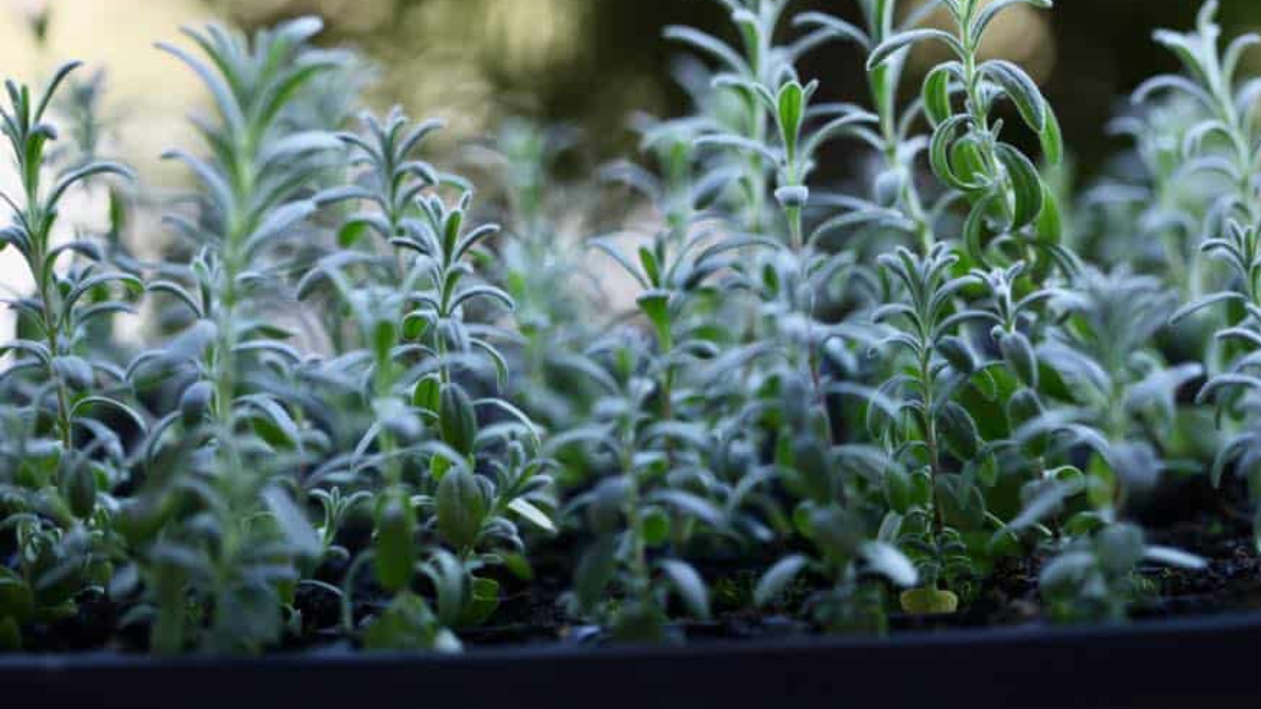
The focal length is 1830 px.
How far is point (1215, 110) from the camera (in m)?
0.29
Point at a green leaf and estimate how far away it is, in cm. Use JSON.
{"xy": [1021, 184], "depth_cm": 25.9}
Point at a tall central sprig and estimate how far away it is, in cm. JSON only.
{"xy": [975, 75], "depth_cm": 26.1}
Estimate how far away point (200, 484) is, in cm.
23.3
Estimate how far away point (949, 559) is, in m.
0.26
